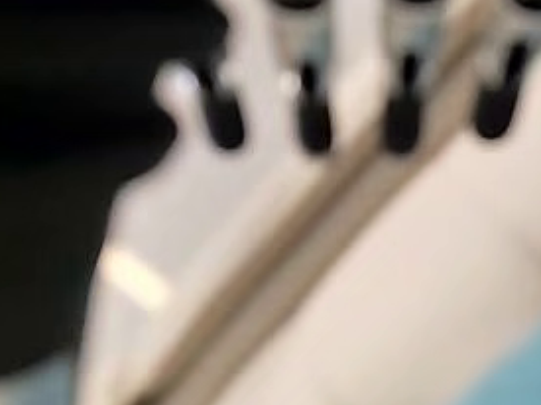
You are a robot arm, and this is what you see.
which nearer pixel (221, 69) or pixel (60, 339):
pixel (60, 339)
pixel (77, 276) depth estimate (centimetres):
6.5
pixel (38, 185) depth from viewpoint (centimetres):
5.6
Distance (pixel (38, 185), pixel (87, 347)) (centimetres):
2.4
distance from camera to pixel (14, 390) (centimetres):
6.5
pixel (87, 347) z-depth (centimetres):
7.2
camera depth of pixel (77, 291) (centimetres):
6.6
